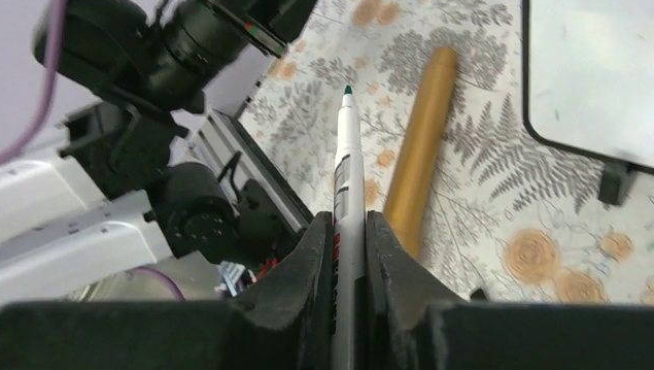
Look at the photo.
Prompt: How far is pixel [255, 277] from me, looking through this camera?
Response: Around 20.7 inches.

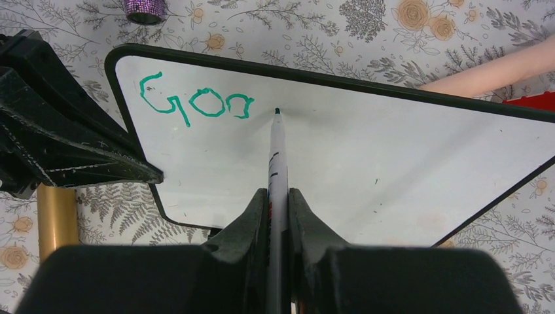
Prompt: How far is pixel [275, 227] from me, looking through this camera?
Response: Around 4.3 inches.

